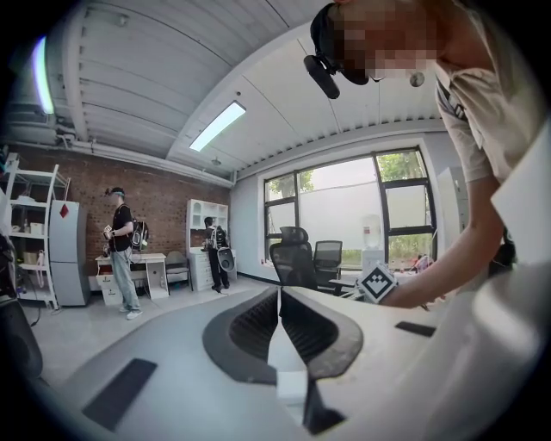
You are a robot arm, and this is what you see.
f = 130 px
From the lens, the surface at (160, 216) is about 2.21 meters away.
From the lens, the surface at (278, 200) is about 3.18 meters away.
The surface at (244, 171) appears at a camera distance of 3.34 meters.
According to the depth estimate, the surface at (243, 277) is 3.13 meters from the camera.
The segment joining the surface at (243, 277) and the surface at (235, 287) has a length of 0.63 meters.
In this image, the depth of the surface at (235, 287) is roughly 2.51 meters.
